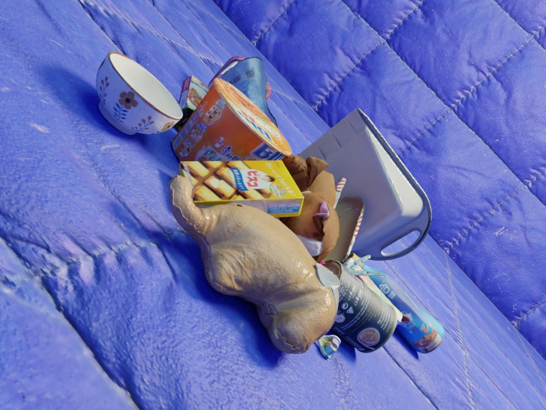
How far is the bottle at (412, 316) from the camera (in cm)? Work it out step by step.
Opposite edges: (348, 258), (438, 347)
True span ≈ 22.0 cm
Apparent span = √((438 − 348)² + (347 − 258)²) = 127 px
Focal length ≈ 520 px
Distance from the camera = focal length × true span ÷ apparent span = 520 × 22.0 ÷ 127 = 90.1 cm
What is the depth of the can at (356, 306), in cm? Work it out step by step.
Opposite edges: (324, 264), (396, 325)
True span ≈ 12.4 cm
Apparent span = √((396 − 324)² + (325 − 264)²) = 94 px
Distance from the camera = focal length × true span ÷ apparent span = 520 × 12.4 ÷ 94 = 68.6 cm
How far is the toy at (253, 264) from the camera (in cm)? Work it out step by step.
Opposite edges: (170, 181), (329, 329)
True span ≈ 23.1 cm
Apparent span = √((329 − 170)² + (329 − 181)²) = 217 px
Distance from the camera = focal length × true span ÷ apparent span = 520 × 23.1 ÷ 217 = 55.4 cm
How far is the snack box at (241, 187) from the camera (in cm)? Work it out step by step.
Opposite edges: (192, 190), (300, 190)
True span ≈ 13.3 cm
Apparent span = 300 − 192 = 108 px
Distance from the camera = focal length × true span ÷ apparent span = 520 × 13.3 ÷ 108 = 64.0 cm
